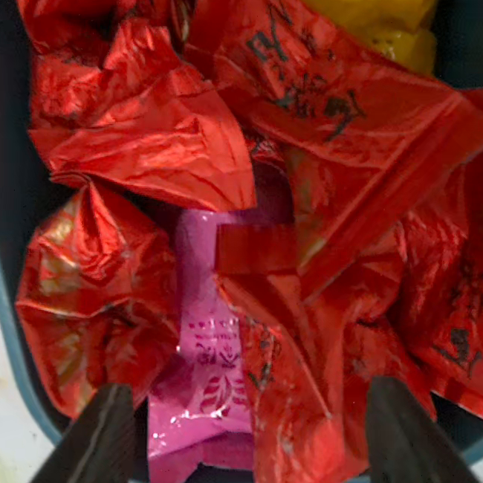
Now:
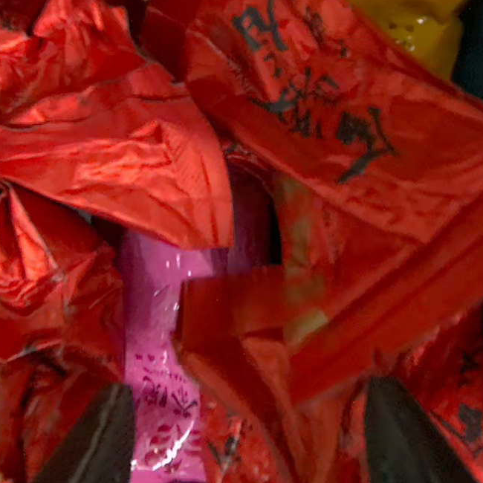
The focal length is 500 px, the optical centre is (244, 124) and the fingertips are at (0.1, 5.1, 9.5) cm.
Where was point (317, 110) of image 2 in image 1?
[312, 99]
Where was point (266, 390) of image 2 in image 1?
[285, 305]
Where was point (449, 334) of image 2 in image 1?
[440, 279]
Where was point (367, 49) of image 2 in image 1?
[347, 52]
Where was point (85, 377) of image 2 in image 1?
[149, 329]
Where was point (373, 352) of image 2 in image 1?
[354, 252]
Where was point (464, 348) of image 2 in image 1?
[451, 284]
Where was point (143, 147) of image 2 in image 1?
[185, 137]
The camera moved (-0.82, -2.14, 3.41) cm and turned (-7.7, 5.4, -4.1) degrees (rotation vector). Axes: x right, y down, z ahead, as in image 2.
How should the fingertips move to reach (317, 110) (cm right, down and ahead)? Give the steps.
Match in image 1: (312, 99)
Lens distortion: small
Corrected for the turn = (312, 99) rotated by (7.7, -5.4, 4.1) degrees = (269, 35)
Disparity in y = 35 − 110 = -75 px
Pixels from centre = 35 − 124 = -89 px
Depth = (focal length × move down − pixels from centre × move ahead) / disparity = (500 × (-2.14) − (-89) × 3.41) / (-75) = (-1070 − (-303.49)) / (-75) = -766.51 / (-75) = 10.2 cm
Right of the camera = (x − centre x) × depth / focal length = (317 − 244) × 10.2 / 500 = 1.5 cm
Down from the camera = (y − centre y) × depth / focal length = (110 − 124) × 10.2 / 500 = -0.3 cm
Offset = (right, down, depth) − fingertips = (1.5, -0.3, 10.2) − (0.1, 5.1, 9.5) = (1.4, -5.4, 0.7) cm
Between the fingers? no
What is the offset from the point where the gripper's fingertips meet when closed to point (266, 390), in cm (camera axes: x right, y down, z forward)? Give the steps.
Match in image 1: (285, 305)
Lens distortion: small
Corrected for the turn = (285, 305) rotated by (7.7, -5.4, 4.1) degrees = (227, 233)
Disparity in y = 233 − 390 = -157 px
Pixels from centre = 233 − 124 = 109 px
Depth = (focal length × move down − pixels from centre × move ahead) / disparity = (500 × (-2.14) − 109 × 3.41) / (-157) = (-1070 − 371.69) / (-157) = -1441.69 / (-157) = 9.2 cm
Right of the camera ≈ 0.4 cm
Down from the camera ≈ 4.6 cm
Offset = (right, down, depth) − fingertips = (0.4, 4.6, 9.2) − (0.1, 5.1, 9.5) = (0.3, -0.5, -0.3) cm
Between the fingers? yes
